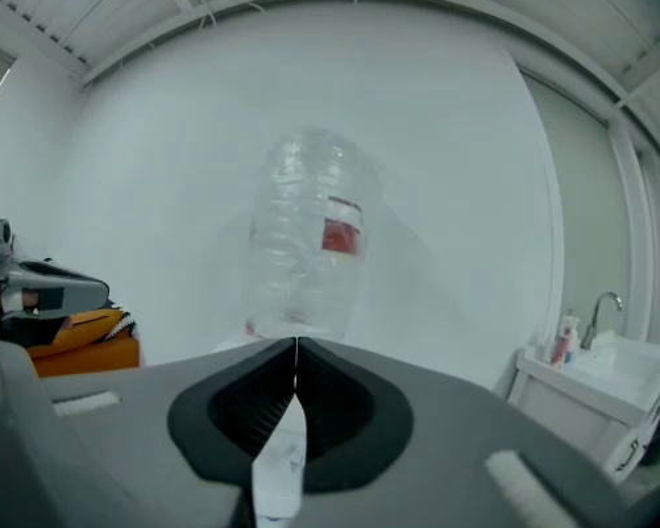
I want to know how far the spot at pixel (465,184) is from the camera.
1: 41.2 centimetres 2: 68.5 centimetres
2
Not the pixel distance, the real one: how far is the spot at pixel (273,233) from the spot at pixel (465,184)?
1: 133.6 centimetres 2: 42.8 centimetres 3: 75.6 centimetres 4: 236.2 centimetres
3
I want to know how far the spot at pixel (165,75) is from the camera.
1: 76.1 centimetres 2: 124.2 centimetres 3: 46.7 centimetres
1
